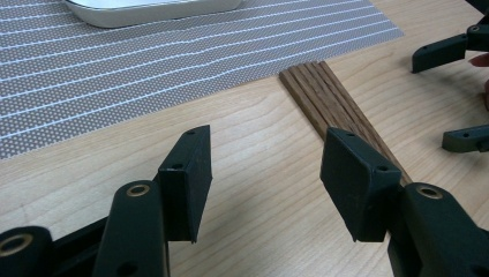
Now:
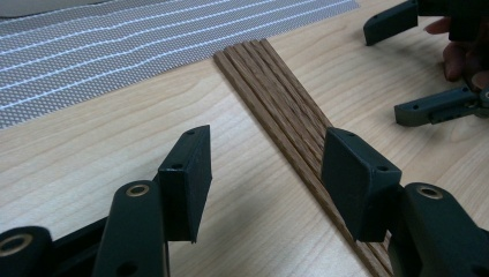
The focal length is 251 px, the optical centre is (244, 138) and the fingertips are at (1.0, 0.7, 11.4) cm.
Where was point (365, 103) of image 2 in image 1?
[412, 127]
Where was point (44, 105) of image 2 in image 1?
[117, 115]
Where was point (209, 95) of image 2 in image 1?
[277, 109]
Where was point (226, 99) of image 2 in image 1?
[291, 114]
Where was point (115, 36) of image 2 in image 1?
[194, 49]
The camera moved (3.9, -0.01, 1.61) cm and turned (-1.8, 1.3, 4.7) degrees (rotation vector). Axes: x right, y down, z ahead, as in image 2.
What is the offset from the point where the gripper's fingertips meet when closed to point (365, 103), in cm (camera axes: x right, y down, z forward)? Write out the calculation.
Same point in image 1: (412, 127)
Lens distortion: small
With the camera's turn undone = (412, 127) rotated by (1.8, -1.3, -4.7) degrees = (403, 106)
Shift in x = 403 − 365 = 38 px
Pixels from centre = 403 − 244 = 159 px
Depth = (focal length × move right − pixels from centre × move ahead) / shift = (251 × 3.9 − 159 × 1.61) / 38 = (978.9 − 255.99) / 38 = 722.91 / 38 = 19.0 cm
Right of the camera = (x − centre x) × depth / focal length = (365 − 244) × 19.0 / 251 = 9.2 cm
Down from the camera = (y − centre y) × depth / focal length = (103 − 138) × 19.0 / 251 = -2.6 cm
Offset = (right, down, depth) − fingertips = (9.2, -2.6, 19.0) − (1.0, 0.7, 11.4) = (8.2, -3.3, 7.6) cm
Between the fingers? no
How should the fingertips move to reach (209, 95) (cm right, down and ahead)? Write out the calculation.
Same point in image 1: (277, 109)
Lens distortion: small
With the camera's turn undone = (277, 109) rotated by (1.8, -1.3, -4.7) degrees = (269, 99)
Shift in x = 269 − 209 = 60 px
Pixels from centre = 269 − 244 = 25 px
Depth = (focal length × move right − pixels from centre × move ahead) / shift = (251 × 3.9 − 25 × 1.61) / 60 = (978.9 − 40.25) / 60 = 938.65 / 60 = 15.6 cm
Right of the camera = (x − centre x) × depth / focal length = (209 − 244) × 15.6 / 251 = -2.2 cm
Down from the camera = (y − centre y) × depth / focal length = (95 − 138) × 15.6 / 251 = -2.7 cm
Offset = (right, down, depth) − fingertips = (-2.2, -2.7, 15.6) − (1.0, 0.7, 11.4) = (-3.2, -3.4, 4.2) cm
Between the fingers? no
